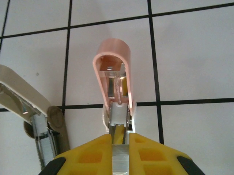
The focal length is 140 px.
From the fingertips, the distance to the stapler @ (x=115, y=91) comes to 1.4 inches.
